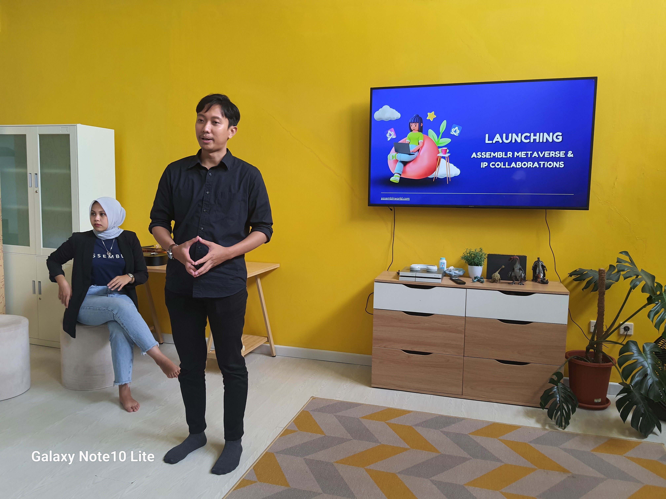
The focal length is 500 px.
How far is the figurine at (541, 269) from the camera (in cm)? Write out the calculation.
Edges: (539, 257), (539, 283)
True size ≈ 16.8 cm
Size in the image = 283 - 257 = 26 px
Distance from the camera = focal length · true size / size in the image = 500 · 16.8 / 26 = 323.1 cm
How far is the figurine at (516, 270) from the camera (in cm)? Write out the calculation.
Edges: (513, 255), (513, 284)
True size ≈ 18.9 cm
Size in the image = 284 - 255 = 29 px
Distance from the camera = focal length · true size / size in the image = 500 · 18.9 / 29 = 325.9 cm
